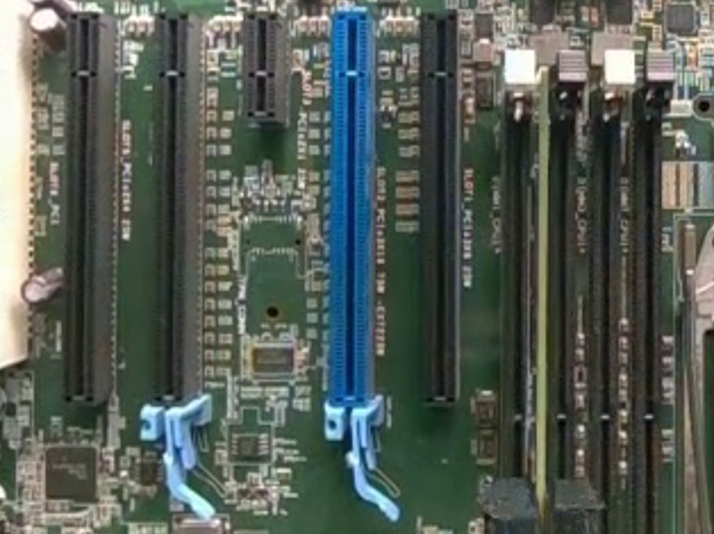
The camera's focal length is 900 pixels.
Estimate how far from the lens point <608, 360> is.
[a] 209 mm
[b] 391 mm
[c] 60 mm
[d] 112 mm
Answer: a
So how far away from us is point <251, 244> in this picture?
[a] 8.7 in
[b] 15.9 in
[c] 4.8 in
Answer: a
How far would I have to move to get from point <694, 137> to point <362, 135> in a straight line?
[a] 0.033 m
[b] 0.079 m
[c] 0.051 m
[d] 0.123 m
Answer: b
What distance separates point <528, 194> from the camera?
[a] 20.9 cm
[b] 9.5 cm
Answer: a
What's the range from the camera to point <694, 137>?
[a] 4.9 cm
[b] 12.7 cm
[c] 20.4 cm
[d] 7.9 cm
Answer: c
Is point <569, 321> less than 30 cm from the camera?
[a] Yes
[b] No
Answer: a
